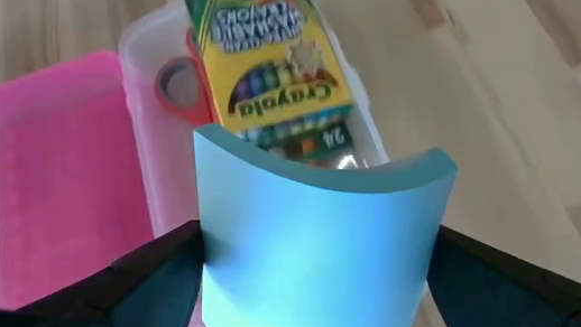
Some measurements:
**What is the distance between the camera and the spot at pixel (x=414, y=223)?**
84 millimeters

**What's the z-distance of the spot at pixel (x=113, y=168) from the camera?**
261 millimeters

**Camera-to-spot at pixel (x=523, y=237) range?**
185 millimeters

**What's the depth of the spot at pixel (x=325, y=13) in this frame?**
254 millimeters

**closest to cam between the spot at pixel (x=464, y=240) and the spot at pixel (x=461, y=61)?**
the spot at pixel (x=464, y=240)

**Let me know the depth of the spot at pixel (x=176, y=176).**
233 millimeters

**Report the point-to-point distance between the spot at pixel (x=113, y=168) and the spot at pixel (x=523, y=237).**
261 millimeters

